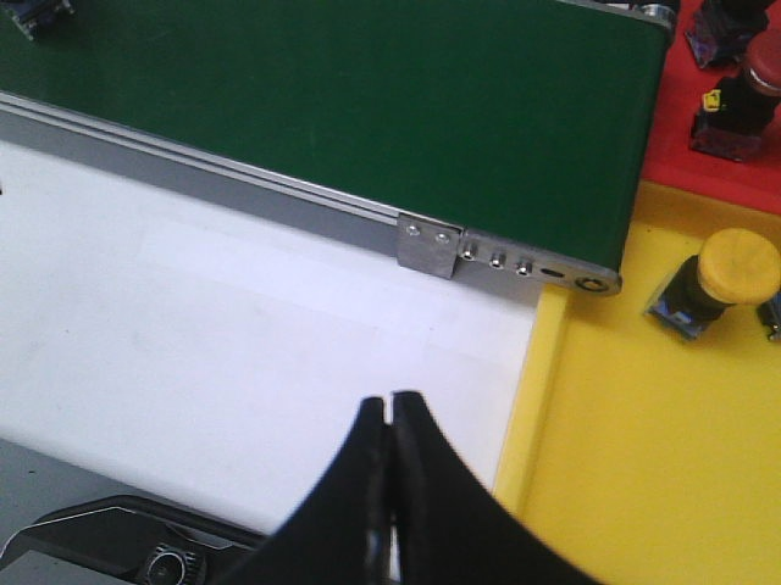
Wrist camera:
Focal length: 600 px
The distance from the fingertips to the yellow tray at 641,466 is 0.255 m.
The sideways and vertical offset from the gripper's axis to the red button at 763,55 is 0.195 m right and 0.069 m up.
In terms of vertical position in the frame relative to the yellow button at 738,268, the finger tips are further down.
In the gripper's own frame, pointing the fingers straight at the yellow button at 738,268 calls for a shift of 0.159 m right and 0.024 m down.
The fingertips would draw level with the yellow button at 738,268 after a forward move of 0.168 m.
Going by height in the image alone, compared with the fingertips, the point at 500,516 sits lower.
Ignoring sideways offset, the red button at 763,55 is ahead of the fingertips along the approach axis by 0.245 m.
